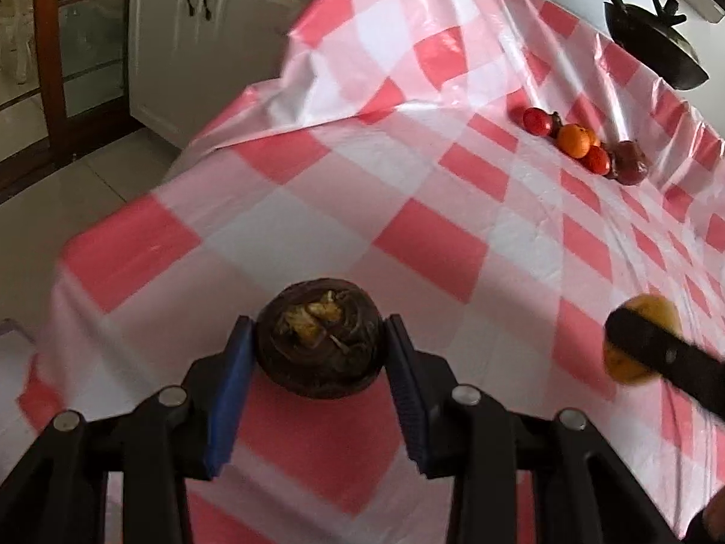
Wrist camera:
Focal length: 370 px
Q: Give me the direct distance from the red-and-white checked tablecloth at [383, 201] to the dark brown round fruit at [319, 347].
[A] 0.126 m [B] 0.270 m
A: A
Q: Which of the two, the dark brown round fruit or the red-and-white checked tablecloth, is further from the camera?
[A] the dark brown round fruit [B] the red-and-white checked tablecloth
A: B
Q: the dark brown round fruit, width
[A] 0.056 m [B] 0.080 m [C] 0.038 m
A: C
